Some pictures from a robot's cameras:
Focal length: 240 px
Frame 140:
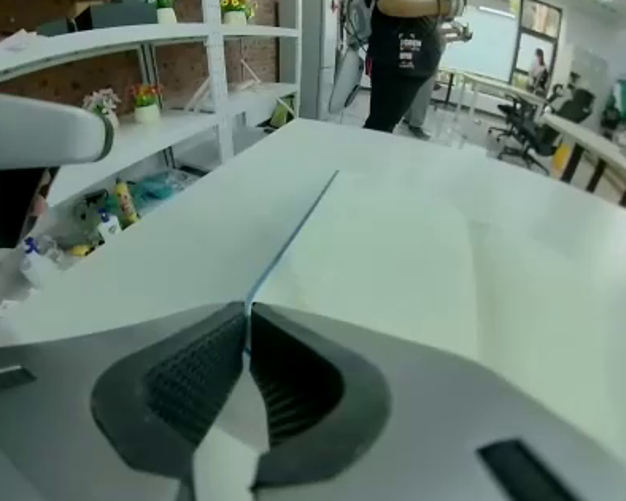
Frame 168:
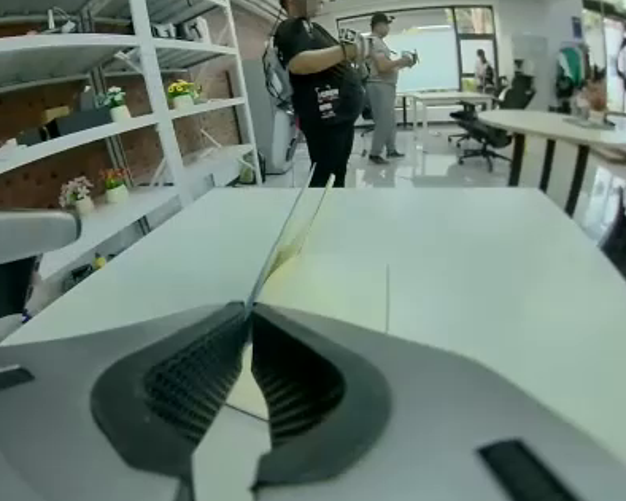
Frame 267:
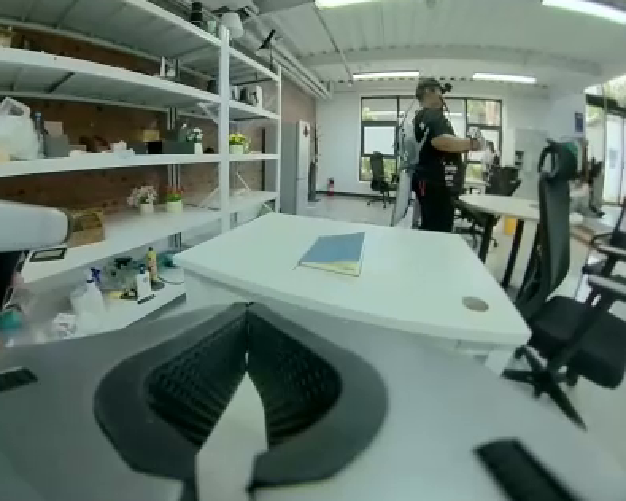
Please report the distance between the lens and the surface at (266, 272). 56cm
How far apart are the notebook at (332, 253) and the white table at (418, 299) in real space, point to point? 24cm
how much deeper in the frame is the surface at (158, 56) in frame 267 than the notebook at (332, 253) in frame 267 54cm
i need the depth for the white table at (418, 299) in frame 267 51cm
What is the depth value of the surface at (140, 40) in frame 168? 65cm
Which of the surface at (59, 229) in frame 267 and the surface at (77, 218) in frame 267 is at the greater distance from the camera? The surface at (77, 218) in frame 267
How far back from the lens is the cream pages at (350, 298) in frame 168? 29cm
